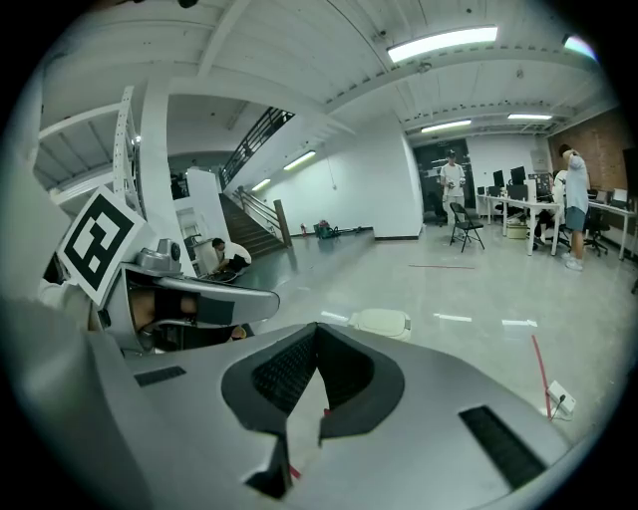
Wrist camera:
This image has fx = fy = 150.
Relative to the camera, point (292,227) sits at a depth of 17.7 ft.
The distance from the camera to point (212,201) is 8.3 ft.
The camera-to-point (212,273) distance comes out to 7.5 ft.
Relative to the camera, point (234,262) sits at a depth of 7.9 ft.
